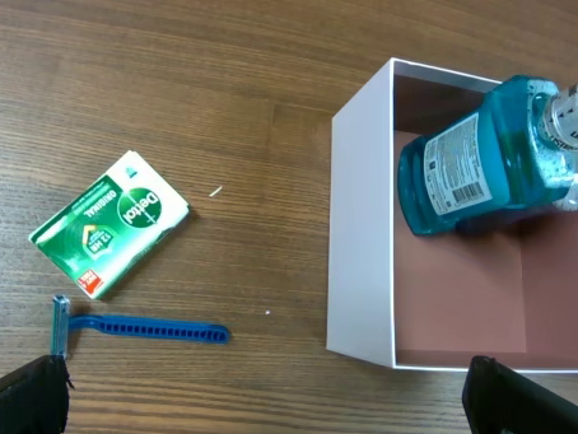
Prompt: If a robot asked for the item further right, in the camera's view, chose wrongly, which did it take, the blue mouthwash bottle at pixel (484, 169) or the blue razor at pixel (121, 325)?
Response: the blue razor

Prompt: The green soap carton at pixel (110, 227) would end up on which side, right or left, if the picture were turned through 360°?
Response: left

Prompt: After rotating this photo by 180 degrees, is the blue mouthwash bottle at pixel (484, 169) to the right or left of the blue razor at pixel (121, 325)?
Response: left

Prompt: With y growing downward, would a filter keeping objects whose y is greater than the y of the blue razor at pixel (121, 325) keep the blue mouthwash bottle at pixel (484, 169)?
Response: no

